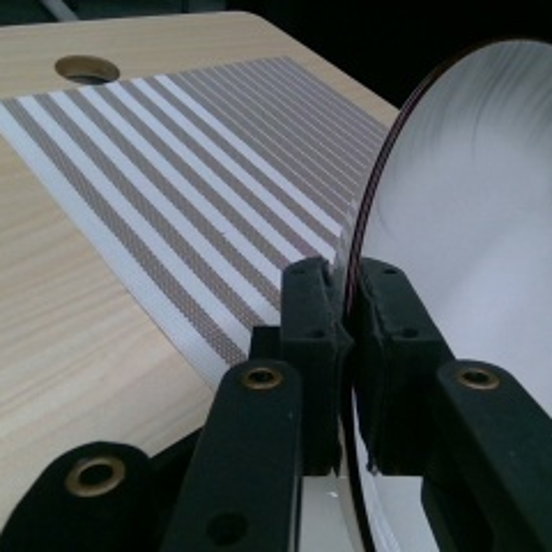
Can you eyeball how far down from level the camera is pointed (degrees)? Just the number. 45
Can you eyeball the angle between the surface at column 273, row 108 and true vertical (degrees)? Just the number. 90
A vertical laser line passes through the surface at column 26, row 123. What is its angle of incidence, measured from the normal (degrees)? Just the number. 0
